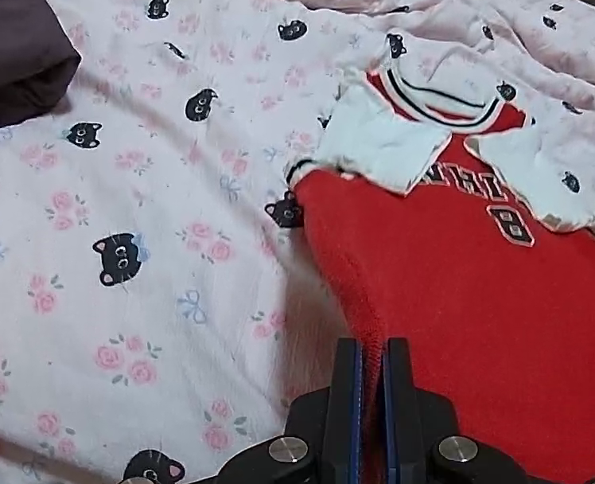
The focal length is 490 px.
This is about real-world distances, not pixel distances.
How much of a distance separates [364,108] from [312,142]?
80 millimetres

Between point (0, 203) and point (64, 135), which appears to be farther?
point (64, 135)

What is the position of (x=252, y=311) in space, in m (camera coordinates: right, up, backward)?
(-0.023, -0.035, -0.247)

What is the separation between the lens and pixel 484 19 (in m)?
0.662

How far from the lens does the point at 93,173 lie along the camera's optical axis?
28.3cm

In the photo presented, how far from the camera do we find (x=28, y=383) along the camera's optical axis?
0.631 feet

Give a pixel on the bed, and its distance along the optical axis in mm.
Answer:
[44,248], 234 mm

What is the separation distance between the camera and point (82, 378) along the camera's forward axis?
0.202 meters

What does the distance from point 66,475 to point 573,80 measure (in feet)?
2.580

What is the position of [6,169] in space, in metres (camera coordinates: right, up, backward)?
(-0.181, 0.043, -0.262)

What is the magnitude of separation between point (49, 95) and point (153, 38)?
189 millimetres

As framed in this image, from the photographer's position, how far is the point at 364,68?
0.503m

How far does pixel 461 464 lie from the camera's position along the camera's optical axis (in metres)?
0.074

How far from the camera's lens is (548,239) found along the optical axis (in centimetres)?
35.9

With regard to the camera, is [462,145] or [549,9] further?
[549,9]

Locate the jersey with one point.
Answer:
(521, 296)

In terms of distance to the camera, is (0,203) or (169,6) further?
(169,6)

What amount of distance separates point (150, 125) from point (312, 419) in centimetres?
29.2

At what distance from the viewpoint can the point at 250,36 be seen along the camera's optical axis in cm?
49.4
